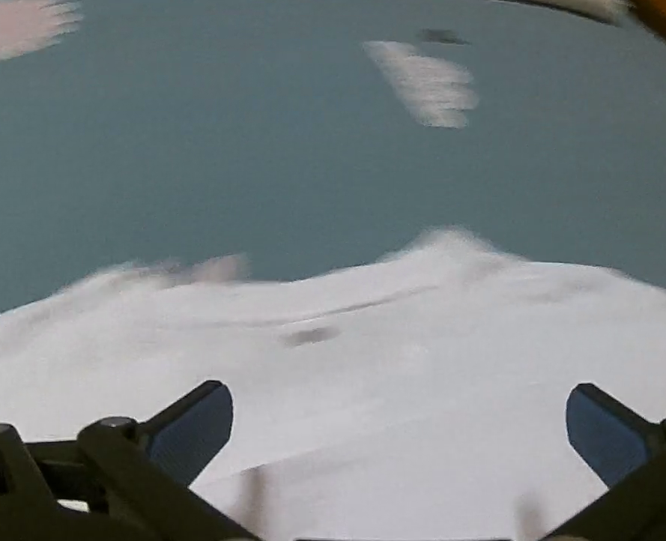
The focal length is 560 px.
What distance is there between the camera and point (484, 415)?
0.239 metres

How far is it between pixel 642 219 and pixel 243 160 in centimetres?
29.4

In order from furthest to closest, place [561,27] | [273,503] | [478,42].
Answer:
[561,27] → [478,42] → [273,503]

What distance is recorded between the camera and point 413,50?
0.486 m

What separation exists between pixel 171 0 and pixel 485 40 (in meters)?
0.326

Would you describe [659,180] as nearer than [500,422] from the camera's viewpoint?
No

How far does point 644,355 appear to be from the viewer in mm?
275

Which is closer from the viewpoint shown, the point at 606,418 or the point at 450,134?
the point at 606,418

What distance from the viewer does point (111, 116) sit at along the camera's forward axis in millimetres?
352

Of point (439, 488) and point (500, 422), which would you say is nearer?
point (439, 488)

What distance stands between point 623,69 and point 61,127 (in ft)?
1.992

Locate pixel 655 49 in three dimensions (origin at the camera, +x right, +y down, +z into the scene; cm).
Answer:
(47.1, -33.1, 68.2)

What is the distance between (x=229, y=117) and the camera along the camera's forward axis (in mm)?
369

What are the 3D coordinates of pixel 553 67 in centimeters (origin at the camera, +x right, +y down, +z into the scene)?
(22.9, -21.5, 53.1)

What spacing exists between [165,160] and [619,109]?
439mm

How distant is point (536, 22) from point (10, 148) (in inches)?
23.68

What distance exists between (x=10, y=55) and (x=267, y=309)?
336 millimetres

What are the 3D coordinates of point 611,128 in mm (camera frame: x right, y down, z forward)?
(260, -134, 468)

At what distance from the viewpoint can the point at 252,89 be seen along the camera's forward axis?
0.398 m

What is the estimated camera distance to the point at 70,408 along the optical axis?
0.209 m

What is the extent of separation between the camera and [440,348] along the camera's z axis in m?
0.262

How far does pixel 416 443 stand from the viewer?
8.87 inches

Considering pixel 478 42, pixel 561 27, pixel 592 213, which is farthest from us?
pixel 561 27
